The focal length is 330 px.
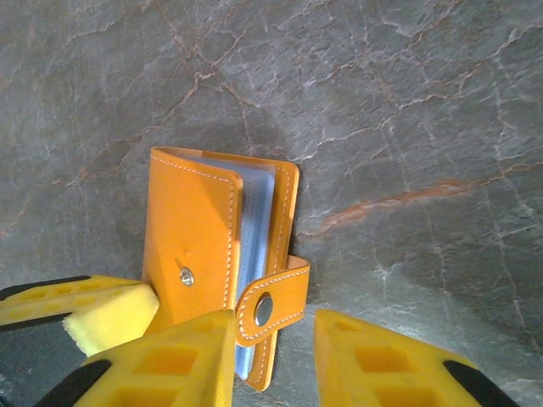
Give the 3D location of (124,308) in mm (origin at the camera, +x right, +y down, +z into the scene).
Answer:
(-67, 48, 146)

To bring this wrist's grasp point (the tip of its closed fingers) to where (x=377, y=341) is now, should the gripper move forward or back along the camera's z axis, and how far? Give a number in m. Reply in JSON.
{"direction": "back", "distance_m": 0.022}

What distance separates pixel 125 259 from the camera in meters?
0.211

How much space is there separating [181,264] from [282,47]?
106mm

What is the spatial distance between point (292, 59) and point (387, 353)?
11.9 centimetres

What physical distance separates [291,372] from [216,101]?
13.3 centimetres

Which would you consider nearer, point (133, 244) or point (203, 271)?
point (203, 271)

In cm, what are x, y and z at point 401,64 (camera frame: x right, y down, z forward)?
(4.6, -4.9, 11.8)

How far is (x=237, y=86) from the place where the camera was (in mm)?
159

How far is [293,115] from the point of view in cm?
14.3

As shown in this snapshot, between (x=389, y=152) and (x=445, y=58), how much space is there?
35 millimetres

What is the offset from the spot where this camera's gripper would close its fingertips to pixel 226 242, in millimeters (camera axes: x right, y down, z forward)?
(-19, -19, 34)

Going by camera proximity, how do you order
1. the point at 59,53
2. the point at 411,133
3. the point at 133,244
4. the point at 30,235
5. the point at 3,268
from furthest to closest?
the point at 3,268, the point at 30,235, the point at 59,53, the point at 133,244, the point at 411,133

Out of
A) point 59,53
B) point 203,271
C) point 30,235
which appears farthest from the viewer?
point 30,235

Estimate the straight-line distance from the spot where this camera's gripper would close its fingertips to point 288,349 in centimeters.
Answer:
6.2

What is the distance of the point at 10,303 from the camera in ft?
0.475

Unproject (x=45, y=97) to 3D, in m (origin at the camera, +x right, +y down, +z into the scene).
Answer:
(-0.186, -0.084, 0.266)

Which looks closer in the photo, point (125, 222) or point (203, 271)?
point (203, 271)

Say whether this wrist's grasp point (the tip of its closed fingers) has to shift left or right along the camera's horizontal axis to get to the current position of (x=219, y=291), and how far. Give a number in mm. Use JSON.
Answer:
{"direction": "left", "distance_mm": 23}

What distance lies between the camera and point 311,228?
13.9 centimetres

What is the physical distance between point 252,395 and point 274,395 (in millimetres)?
13

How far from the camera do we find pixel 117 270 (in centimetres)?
21.6

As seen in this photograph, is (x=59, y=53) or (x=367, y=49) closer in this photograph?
(x=367, y=49)

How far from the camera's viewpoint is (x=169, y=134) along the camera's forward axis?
0.186 metres

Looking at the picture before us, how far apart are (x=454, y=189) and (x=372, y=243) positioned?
0.034 metres

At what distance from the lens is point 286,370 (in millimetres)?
148

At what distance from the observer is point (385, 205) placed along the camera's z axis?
0.123 m
